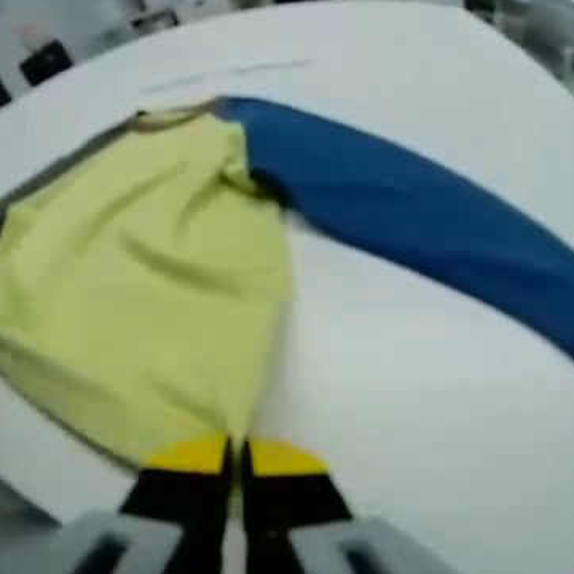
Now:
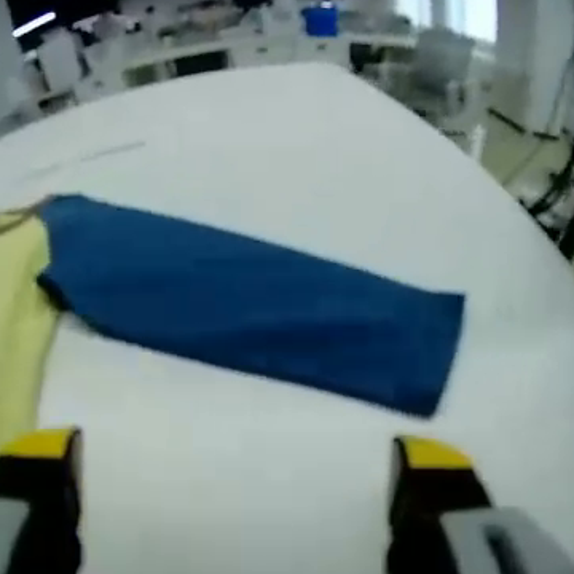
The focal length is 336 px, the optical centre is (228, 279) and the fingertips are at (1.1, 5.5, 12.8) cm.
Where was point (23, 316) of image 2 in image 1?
[230, 207]
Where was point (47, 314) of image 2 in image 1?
[267, 207]
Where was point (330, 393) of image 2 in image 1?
[521, 323]
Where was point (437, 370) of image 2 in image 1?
out of view
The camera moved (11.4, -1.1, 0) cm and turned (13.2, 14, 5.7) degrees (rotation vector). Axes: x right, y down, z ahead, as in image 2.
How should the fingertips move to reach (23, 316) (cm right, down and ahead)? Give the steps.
Match in image 1: (230, 207)
Lens distortion: too large to triangulate
Depth by eye ≈ 23.5 cm
Right of the camera ≈ -16.7 cm
Down from the camera ≈ 3.0 cm
From the fingertips = (right, down, depth) - fingertips = (-16.7, 3.0, 23.5) - (1.1, 5.5, 12.8) = (-17.8, -2.5, 10.7) cm
Would the fingertips close on that exact spot? no
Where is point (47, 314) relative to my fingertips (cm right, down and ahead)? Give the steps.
Match in image 1: (267, 207)
Lens distortion: too large to triangulate
Depth by eye ≈ 23.2 cm
Right of the camera ≈ -14.0 cm
Down from the camera ≈ 2.7 cm
From the fingertips = (right, down, depth) - fingertips = (-14.0, 2.7, 23.2) - (1.1, 5.5, 12.8) = (-15.1, -2.8, 10.4) cm
Would the fingertips close on that exact spot? no
